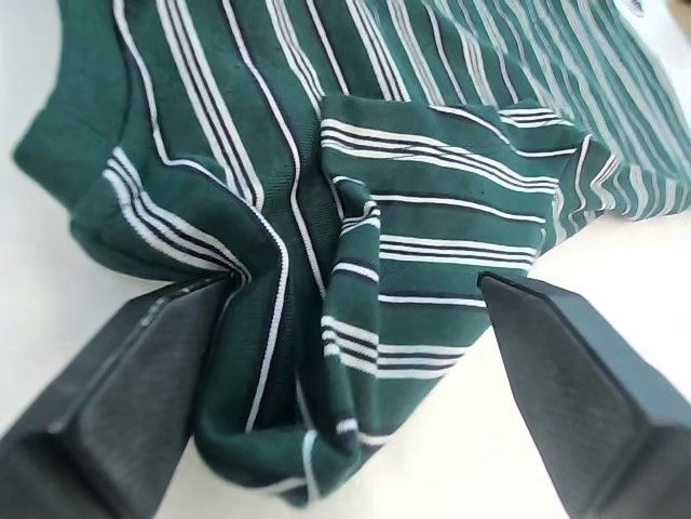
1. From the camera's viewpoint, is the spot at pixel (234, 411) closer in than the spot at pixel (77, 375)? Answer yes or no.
No
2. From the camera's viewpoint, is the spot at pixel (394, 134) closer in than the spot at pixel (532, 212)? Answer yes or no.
Yes
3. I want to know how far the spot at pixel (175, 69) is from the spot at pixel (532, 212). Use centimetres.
14.4 centimeters
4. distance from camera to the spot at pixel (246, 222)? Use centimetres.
8.5 centimeters
